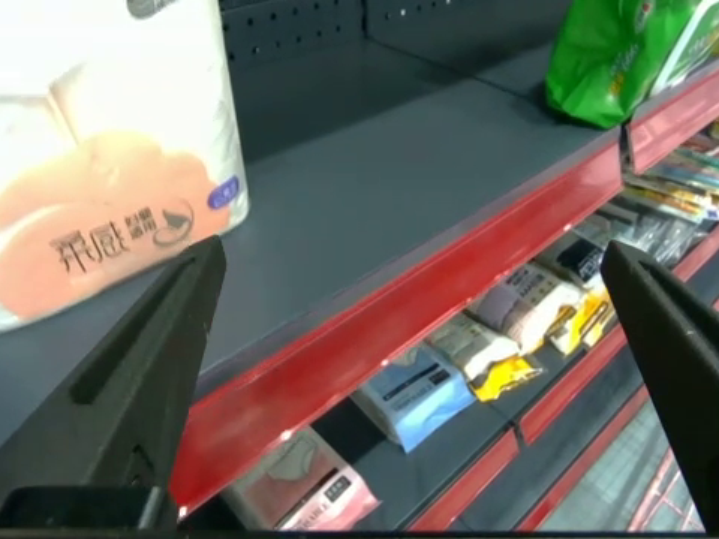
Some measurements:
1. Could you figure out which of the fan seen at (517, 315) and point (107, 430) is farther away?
I can't see the fan here.
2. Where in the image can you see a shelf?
(396, 196)
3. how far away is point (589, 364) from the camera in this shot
72.6 centimetres
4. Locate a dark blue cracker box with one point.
I can't answer that: there isn't a dark blue cracker box in the photo.
